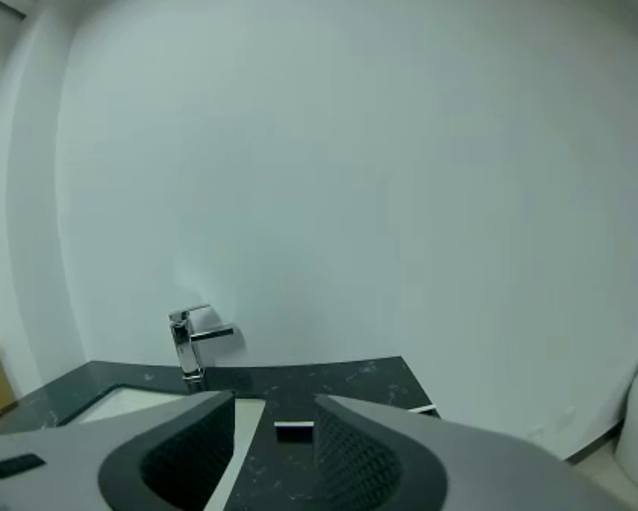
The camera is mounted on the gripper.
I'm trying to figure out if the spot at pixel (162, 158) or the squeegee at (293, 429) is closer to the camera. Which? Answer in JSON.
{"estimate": "squeegee at (293, 429)"}
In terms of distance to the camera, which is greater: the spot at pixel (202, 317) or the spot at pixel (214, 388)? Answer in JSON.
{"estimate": "spot at pixel (202, 317)"}
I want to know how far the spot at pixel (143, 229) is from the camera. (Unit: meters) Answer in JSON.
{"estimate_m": 0.511}
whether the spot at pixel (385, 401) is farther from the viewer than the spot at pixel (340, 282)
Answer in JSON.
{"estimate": false}
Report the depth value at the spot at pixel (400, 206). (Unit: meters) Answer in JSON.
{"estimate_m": 0.504}
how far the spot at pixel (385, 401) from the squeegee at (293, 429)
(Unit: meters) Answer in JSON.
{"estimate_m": 0.163}
